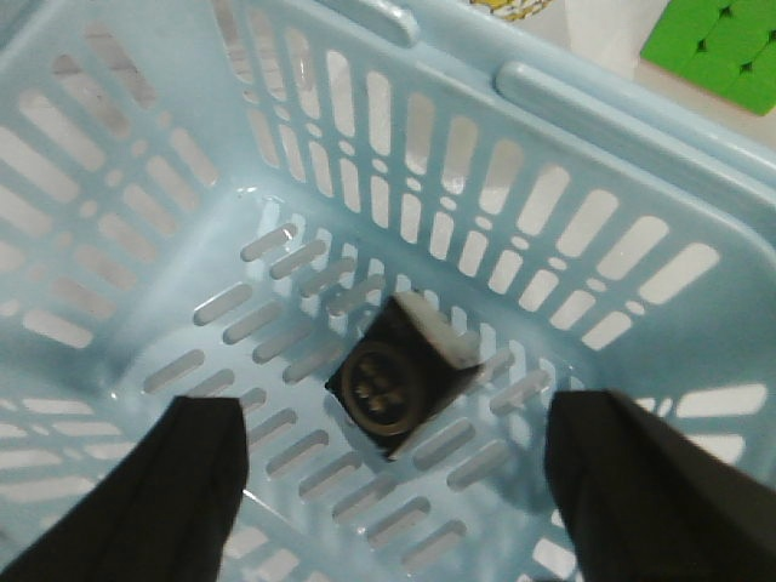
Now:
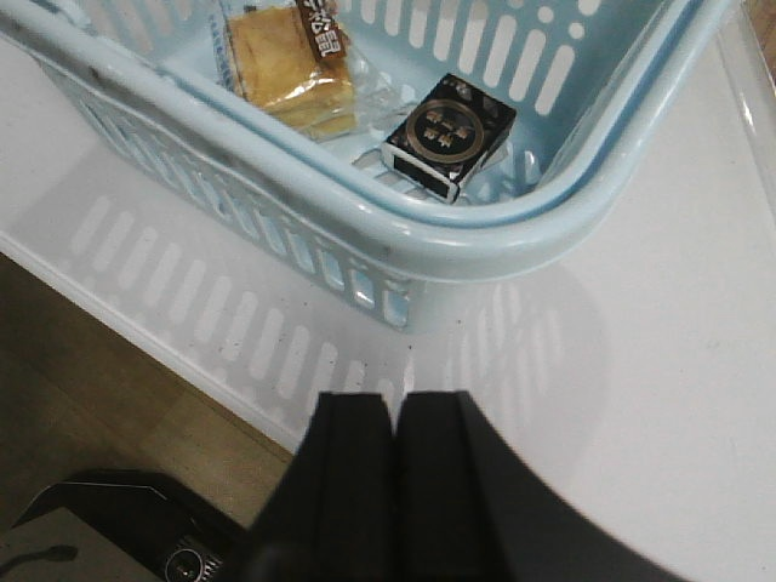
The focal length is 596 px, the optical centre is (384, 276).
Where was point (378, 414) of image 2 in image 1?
on the gripper
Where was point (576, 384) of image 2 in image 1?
out of view
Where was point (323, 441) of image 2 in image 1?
on the gripper
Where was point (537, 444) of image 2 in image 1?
out of view
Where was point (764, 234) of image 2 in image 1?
out of view
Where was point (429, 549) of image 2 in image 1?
on the gripper
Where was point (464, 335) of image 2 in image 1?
out of view
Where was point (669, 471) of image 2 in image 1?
out of view
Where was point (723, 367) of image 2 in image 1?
out of view
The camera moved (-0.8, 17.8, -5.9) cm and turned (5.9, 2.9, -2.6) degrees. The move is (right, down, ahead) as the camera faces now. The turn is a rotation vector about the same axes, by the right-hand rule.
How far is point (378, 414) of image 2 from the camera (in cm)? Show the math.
Same point in image 1: it moves with the camera, so can't triangulate
Estimated depth ≈ 10.3 cm
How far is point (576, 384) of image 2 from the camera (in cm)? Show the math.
Same point in image 1: out of view, so can't triangulate
Estimated depth ≈ 34.0 cm
